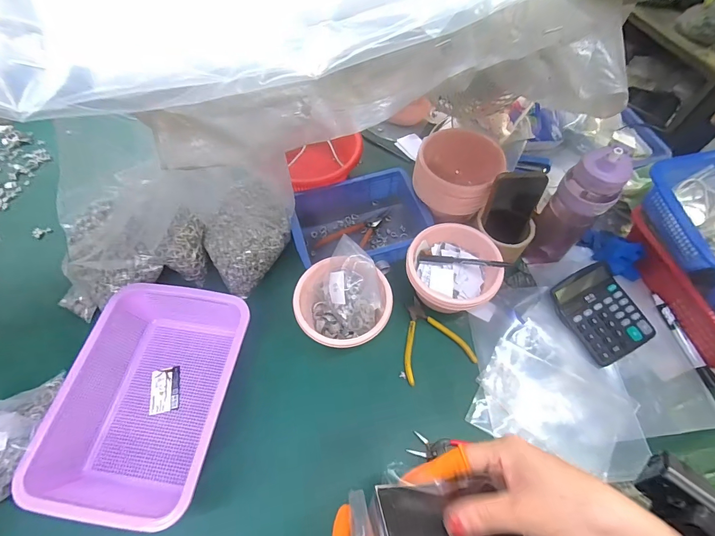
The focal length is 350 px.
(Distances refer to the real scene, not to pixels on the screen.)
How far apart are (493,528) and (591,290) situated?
51.4 cm

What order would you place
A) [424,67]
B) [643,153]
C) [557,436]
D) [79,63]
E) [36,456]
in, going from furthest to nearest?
1. [643,153]
2. [557,436]
3. [36,456]
4. [424,67]
5. [79,63]

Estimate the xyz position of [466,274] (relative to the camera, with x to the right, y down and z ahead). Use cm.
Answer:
(18.6, 1.0, 60.6)

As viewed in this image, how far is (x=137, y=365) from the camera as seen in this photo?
1.899ft

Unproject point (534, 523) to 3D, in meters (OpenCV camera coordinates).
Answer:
(0.115, 0.165, 0.229)

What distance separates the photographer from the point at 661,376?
58.3 centimetres

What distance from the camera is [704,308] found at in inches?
21.73

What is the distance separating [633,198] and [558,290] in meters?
0.293

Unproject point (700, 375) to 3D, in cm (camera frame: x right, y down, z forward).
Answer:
(56.9, 17.7, 58.7)

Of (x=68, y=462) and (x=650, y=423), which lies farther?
(x=650, y=423)

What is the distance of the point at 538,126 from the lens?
76.0 centimetres

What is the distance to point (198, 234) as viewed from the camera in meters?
0.633

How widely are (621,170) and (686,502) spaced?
417 mm

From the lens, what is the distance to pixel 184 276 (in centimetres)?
64.7

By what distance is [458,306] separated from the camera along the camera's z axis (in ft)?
1.873

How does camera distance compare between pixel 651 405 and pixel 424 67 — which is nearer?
pixel 424 67

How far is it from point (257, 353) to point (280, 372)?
4.9cm

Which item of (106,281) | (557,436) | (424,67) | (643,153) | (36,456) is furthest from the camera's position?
(643,153)

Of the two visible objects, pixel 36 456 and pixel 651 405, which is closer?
pixel 36 456

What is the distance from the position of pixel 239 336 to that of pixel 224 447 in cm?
16.3

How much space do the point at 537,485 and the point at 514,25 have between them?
30.1cm

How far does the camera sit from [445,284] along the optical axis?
0.586 m

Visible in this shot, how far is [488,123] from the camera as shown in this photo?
74.9 cm
